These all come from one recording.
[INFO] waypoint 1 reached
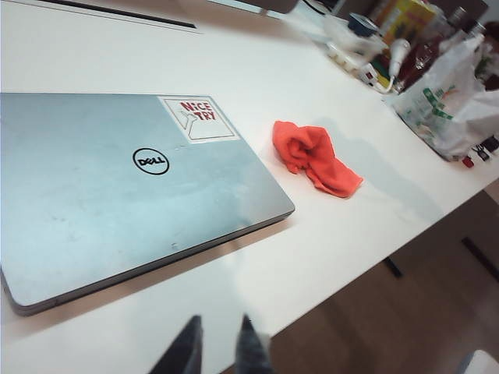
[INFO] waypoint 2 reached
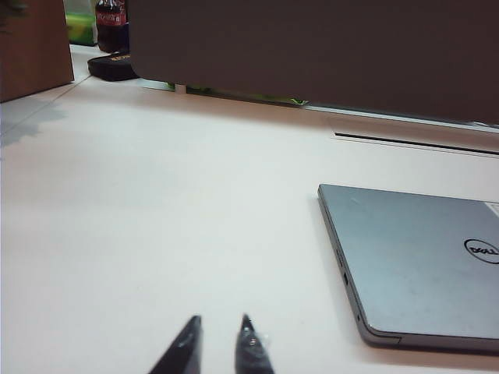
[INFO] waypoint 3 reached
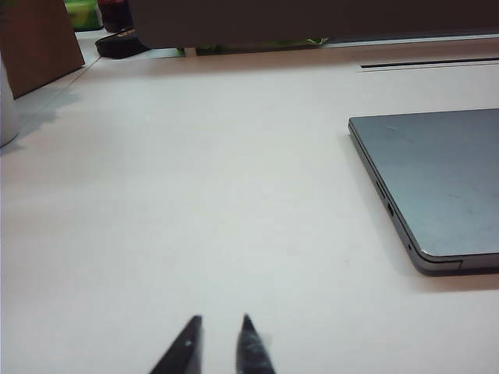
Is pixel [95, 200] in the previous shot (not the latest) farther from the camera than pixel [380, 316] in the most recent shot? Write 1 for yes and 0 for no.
1

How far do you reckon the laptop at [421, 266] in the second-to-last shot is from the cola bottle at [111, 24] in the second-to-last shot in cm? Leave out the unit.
96.3

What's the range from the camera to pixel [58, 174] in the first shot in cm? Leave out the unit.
33.1

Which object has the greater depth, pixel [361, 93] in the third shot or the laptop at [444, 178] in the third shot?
pixel [361, 93] in the third shot

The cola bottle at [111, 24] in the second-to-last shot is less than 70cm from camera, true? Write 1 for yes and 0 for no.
0

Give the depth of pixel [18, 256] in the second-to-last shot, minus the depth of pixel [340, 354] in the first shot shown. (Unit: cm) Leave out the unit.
-102.7

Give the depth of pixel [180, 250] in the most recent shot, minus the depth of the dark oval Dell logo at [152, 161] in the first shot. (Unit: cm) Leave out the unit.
-11.0

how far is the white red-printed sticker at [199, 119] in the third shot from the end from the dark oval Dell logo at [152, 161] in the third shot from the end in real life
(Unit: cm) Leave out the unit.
12.7

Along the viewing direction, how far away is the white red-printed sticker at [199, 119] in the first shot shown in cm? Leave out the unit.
50.1

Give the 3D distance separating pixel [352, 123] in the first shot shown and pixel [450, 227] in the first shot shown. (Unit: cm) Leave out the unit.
158.9

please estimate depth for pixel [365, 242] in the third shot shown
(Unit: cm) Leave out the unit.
28.5

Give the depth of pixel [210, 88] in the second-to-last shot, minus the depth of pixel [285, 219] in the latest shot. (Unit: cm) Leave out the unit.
45.3

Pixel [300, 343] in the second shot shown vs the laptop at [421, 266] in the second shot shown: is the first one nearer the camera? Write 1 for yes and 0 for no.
1

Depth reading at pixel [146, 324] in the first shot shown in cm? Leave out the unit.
29.9

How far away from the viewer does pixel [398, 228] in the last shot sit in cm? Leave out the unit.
28.8

